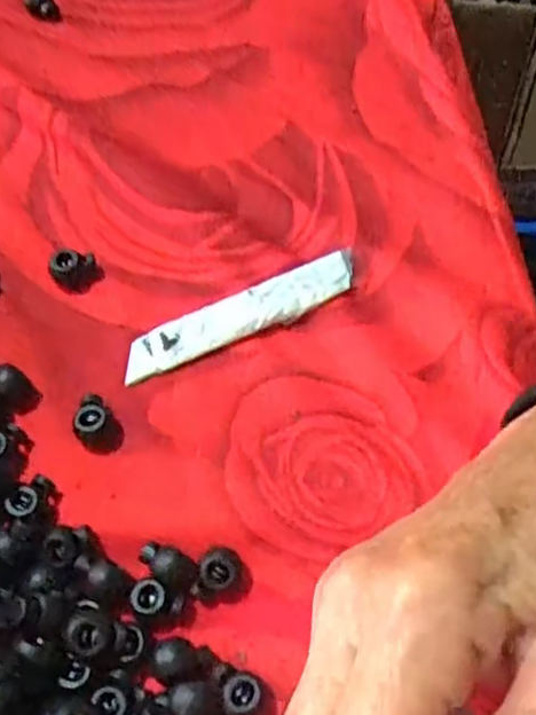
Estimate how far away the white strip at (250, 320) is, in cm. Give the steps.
Edges: (127, 364), (352, 271)
Physical span ≈ 10.0 cm
Span in pixels = sqrt((352 - 127)^2 + (364 - 271)^2) = 243 px
Focal length ≈ 760 px
Distance = focal length * physical span / span in pixels = 760 * 10.0 / 243 = 31.3 cm
